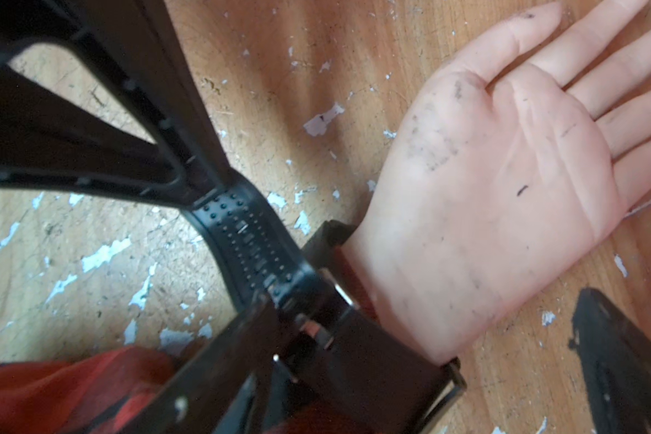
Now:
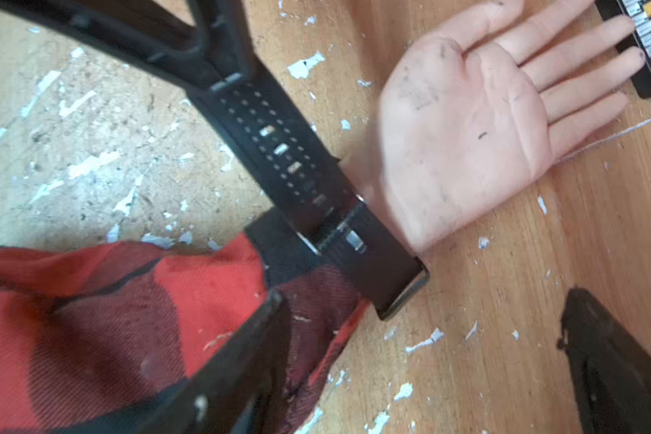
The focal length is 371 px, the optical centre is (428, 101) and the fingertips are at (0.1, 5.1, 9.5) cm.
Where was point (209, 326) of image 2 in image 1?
out of view
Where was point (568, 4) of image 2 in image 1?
out of view
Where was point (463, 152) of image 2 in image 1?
[497, 217]
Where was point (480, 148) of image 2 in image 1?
[521, 208]
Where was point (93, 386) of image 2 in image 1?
out of view
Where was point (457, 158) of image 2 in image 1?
[490, 227]
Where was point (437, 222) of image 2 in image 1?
[470, 317]
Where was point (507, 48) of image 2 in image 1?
[546, 69]
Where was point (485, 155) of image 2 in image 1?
[528, 217]
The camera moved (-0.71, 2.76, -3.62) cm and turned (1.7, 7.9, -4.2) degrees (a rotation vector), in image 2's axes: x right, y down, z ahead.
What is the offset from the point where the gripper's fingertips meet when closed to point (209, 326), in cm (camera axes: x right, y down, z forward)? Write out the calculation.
Same point in image 1: out of view, so can't triangulate
Estimated depth: about 11.9 cm
Right of the camera: about -7.0 cm
Down from the camera: about 6.7 cm
Offset = (right, down, depth) - fingertips = (-7.0, 6.7, 11.9) - (0.1, 5.1, 9.5) = (-7.1, 1.6, 2.4) cm
Between the fingers? no
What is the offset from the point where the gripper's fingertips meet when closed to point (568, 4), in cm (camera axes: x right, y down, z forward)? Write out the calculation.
Same point in image 1: out of view, so can't triangulate
Estimated depth: about 22.9 cm
Right of the camera: about 8.7 cm
Down from the camera: about -5.6 cm
Offset = (right, down, depth) - fingertips = (8.7, -5.6, 22.9) - (0.1, 5.1, 9.5) = (8.6, -10.7, 13.4) cm
Between the fingers? no
